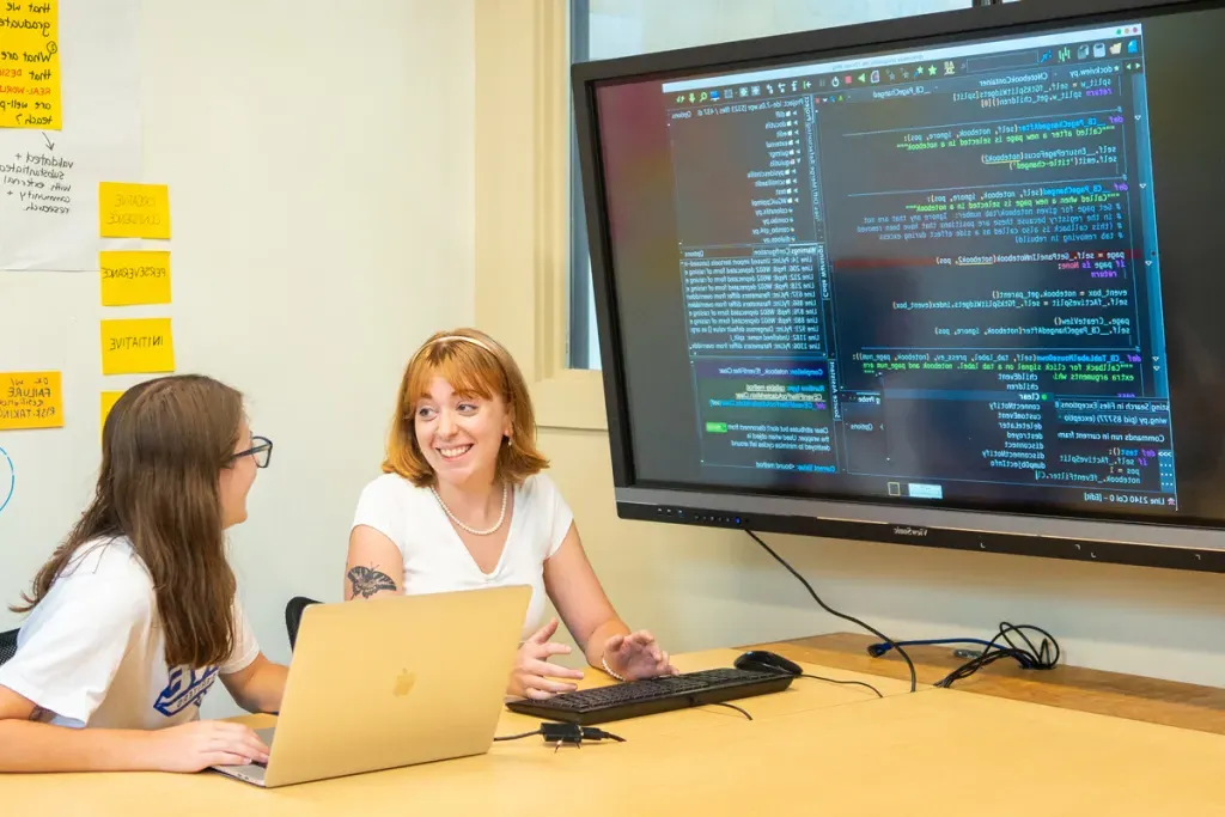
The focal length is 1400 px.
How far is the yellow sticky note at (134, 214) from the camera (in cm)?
262.1
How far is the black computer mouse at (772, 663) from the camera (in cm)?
212.5
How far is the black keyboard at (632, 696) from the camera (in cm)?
192.6
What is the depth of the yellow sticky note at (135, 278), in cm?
262.7
